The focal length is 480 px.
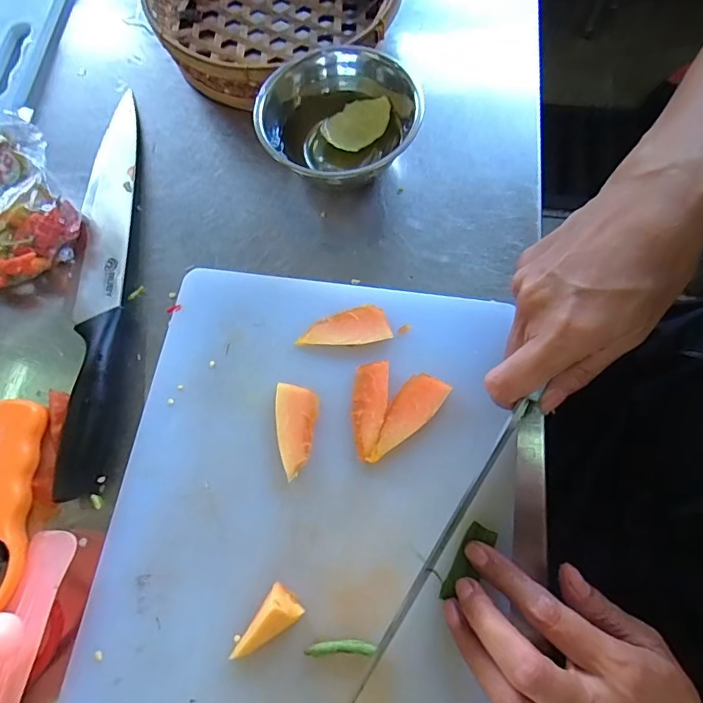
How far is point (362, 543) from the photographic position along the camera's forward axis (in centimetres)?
27.0

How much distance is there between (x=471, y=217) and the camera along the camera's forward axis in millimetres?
346

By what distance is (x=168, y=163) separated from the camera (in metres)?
0.379

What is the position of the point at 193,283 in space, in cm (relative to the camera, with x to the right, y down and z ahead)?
(-10.7, -4.6, 32.9)

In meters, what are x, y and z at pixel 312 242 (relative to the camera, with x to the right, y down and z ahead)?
(-0.028, -0.078, 0.346)

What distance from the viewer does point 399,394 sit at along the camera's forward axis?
0.292 m

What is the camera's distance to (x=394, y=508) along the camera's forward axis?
276 mm

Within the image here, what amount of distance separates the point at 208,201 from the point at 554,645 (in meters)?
0.353

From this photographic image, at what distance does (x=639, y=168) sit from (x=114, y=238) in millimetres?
333

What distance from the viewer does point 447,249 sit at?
13.34 inches

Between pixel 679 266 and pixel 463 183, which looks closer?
pixel 679 266

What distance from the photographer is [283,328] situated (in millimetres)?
314

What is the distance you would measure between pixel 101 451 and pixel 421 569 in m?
0.208

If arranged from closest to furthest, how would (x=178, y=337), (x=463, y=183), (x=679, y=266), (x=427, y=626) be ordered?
(x=679, y=266) < (x=427, y=626) < (x=178, y=337) < (x=463, y=183)

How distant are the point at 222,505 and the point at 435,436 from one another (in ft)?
0.429

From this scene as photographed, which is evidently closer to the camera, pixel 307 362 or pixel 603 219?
pixel 603 219

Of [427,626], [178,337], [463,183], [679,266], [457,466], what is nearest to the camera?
[679,266]

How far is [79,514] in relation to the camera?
0.297 m

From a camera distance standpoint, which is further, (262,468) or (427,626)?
(262,468)

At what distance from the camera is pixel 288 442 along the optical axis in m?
0.286

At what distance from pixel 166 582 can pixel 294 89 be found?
328mm

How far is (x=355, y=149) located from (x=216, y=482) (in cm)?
24.7

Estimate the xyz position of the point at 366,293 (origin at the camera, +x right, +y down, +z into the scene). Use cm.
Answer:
(1.0, -3.8, 32.1)
